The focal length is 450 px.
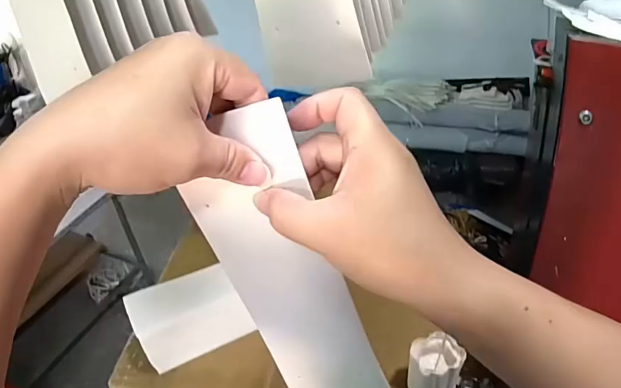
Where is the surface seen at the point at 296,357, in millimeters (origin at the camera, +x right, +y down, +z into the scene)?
(-11, 137, 358)

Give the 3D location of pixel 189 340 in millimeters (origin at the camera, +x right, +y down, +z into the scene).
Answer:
(-171, 207, 599)

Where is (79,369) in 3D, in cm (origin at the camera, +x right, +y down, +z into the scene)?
(-101.4, 76.9, 167.5)

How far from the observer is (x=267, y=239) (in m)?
0.293

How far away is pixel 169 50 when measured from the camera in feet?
0.687

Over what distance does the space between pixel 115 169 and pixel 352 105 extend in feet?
0.449

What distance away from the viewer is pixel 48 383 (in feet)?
5.193

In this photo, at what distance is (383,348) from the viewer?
1.844 ft

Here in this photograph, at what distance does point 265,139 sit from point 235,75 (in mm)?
44

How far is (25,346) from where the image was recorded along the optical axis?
5.600ft

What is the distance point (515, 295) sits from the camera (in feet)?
0.722

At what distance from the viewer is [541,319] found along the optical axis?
0.715ft

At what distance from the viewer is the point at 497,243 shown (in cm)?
179.2

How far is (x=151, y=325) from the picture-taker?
0.581m
